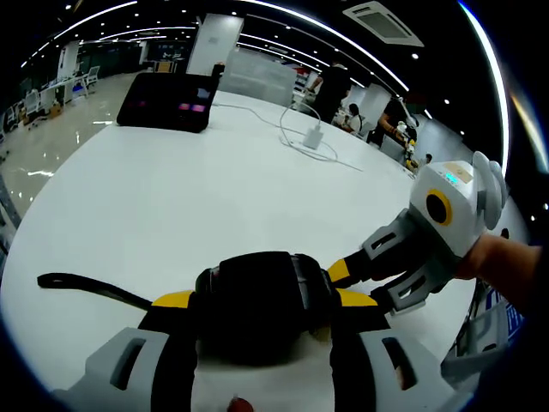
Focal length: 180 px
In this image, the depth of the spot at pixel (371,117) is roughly four hundred eighty centimetres.
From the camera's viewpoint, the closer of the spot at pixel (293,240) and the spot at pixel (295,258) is the spot at pixel (295,258).
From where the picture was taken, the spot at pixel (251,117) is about fifty-eight centimetres away.
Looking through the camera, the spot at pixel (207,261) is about seventeen centimetres away.
